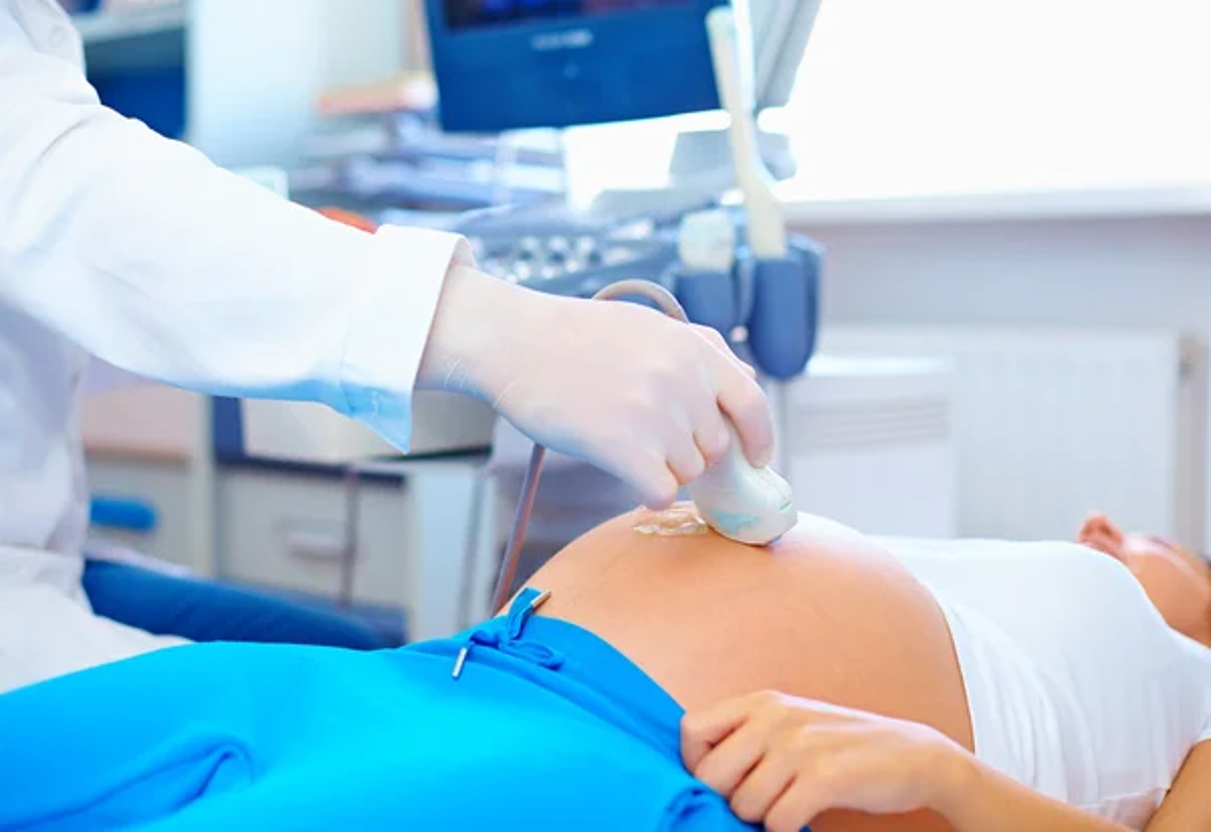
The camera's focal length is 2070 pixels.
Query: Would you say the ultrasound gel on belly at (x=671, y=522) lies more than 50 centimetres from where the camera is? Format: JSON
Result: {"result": true}
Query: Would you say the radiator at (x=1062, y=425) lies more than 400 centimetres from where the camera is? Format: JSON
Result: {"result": false}
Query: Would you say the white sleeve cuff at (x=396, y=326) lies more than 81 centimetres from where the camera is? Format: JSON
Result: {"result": true}
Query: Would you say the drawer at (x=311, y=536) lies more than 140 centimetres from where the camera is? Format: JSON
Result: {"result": true}
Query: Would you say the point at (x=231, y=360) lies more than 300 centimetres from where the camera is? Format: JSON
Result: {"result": false}
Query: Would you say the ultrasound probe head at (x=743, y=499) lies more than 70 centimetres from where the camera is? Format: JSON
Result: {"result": true}
